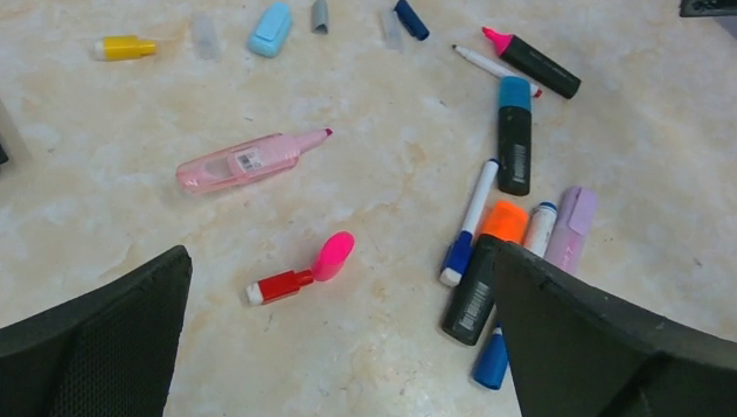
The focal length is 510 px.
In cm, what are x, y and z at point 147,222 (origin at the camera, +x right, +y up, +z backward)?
(-13.8, -0.9, -30.9)

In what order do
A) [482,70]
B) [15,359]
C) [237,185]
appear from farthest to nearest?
[482,70]
[237,185]
[15,359]

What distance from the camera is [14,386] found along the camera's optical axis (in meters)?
0.067

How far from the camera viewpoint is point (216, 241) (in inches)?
12.41

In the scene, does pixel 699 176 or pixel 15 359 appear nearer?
pixel 15 359

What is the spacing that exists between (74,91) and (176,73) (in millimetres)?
70

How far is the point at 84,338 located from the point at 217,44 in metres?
0.337

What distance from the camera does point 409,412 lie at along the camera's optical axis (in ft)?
0.993

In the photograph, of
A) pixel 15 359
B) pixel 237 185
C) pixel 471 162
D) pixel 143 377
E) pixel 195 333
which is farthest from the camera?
pixel 471 162

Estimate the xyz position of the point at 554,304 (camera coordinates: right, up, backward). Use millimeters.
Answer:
(39, -20, -108)

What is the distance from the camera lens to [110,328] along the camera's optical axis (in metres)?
0.094

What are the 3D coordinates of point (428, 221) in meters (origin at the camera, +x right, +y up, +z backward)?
(0.042, -0.009, -0.362)

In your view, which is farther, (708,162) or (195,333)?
(708,162)

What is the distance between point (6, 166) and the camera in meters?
0.299

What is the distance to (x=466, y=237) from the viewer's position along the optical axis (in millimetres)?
351

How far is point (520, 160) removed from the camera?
1.276ft

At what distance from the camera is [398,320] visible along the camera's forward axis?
0.325m

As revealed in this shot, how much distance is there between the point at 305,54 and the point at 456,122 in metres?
0.133

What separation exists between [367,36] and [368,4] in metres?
0.040

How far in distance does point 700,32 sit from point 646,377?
0.611m

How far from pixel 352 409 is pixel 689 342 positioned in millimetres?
243

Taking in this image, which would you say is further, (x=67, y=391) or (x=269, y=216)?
(x=269, y=216)

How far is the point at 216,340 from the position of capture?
0.954 ft
